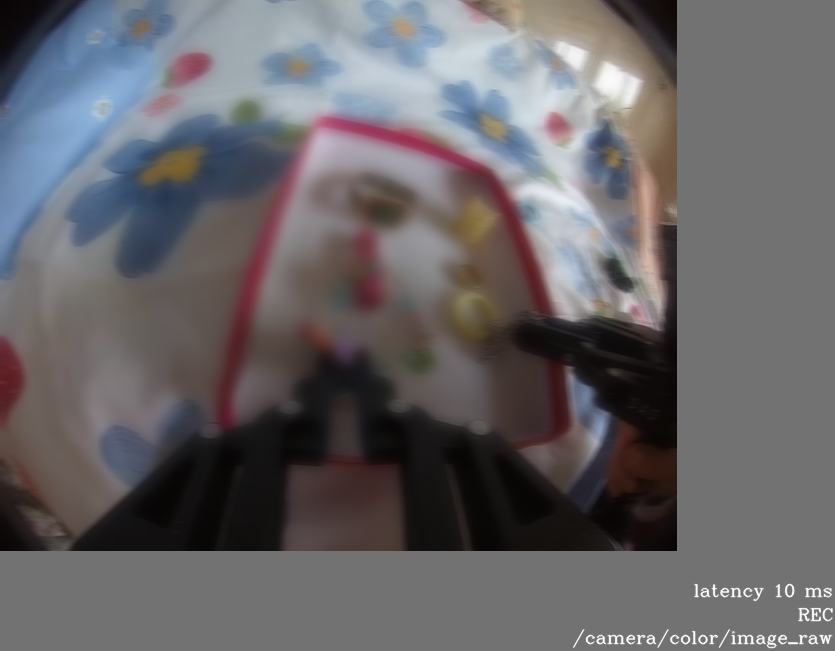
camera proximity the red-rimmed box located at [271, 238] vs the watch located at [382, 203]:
the red-rimmed box
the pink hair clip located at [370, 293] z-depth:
151 mm
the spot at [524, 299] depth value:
184 mm
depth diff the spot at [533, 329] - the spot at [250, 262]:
-44 mm
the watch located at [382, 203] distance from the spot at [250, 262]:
102 mm
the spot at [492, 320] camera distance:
163 mm
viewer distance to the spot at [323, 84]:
361 mm
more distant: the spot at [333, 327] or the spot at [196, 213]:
the spot at [196, 213]
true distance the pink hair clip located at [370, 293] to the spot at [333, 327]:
29 mm
